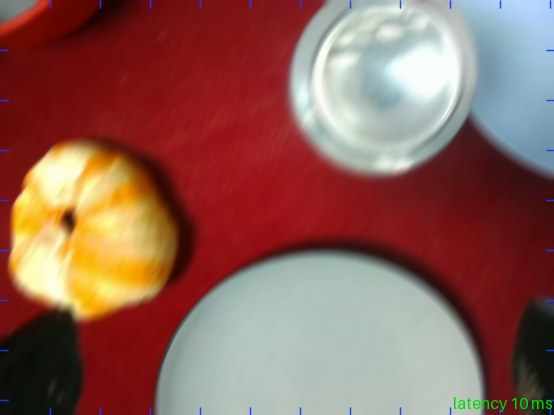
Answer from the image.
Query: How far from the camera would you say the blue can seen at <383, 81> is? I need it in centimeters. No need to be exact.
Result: 18 cm
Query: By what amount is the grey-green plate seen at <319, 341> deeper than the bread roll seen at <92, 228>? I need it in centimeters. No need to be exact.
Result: 5 cm
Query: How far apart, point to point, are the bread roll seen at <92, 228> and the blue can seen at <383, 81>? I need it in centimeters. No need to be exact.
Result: 21 cm
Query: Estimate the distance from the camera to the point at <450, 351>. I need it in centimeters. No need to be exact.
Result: 36 cm
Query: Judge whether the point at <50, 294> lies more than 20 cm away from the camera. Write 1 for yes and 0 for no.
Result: 1
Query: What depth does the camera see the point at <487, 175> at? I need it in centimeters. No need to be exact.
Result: 35 cm
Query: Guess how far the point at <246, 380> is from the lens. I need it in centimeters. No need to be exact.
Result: 37 cm
